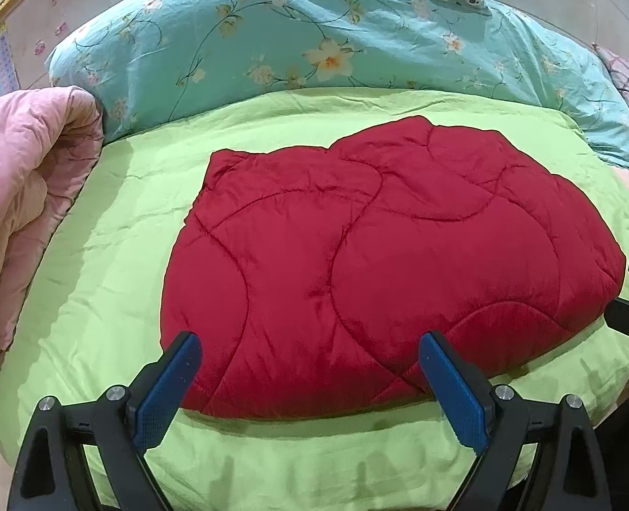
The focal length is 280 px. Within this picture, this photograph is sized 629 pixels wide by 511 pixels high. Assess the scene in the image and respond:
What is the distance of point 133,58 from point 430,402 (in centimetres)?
74.8

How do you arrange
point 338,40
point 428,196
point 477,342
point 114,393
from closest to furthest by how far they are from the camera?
point 114,393
point 477,342
point 428,196
point 338,40

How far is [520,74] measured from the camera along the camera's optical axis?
521 mm

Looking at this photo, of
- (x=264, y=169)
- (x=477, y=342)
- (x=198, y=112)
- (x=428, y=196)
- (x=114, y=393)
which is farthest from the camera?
(x=198, y=112)

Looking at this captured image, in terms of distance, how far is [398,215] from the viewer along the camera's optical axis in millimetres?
210

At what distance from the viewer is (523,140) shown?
1.494 ft

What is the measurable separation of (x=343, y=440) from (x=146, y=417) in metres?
0.176

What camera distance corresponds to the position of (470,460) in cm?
15.4

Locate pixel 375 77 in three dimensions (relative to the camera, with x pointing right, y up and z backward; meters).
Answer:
(0.137, 0.396, -0.531)

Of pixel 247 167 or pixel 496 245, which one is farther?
pixel 247 167

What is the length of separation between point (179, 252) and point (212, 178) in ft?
0.392

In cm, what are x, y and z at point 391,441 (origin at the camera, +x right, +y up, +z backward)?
(6.1, -14.8, -18.4)

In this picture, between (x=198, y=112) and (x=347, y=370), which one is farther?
(x=198, y=112)

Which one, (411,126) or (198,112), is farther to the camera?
(198,112)

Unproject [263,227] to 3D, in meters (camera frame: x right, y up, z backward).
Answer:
(-0.040, 0.022, -0.221)

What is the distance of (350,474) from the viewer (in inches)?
6.67

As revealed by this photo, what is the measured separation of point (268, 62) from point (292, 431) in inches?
24.24

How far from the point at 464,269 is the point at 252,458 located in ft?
0.694

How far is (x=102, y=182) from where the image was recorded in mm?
459

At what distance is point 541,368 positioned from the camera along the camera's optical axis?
183mm

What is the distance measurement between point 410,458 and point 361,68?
2.160ft

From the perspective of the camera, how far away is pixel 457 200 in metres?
0.212

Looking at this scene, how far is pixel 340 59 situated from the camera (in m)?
0.492
